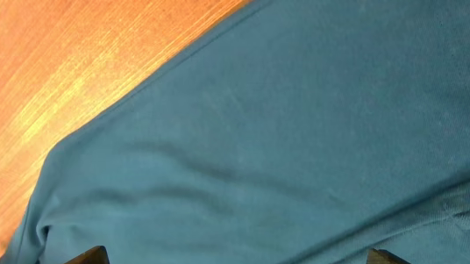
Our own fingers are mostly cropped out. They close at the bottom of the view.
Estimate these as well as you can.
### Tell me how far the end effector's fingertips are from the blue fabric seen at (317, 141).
0.156 m from the fingertips.

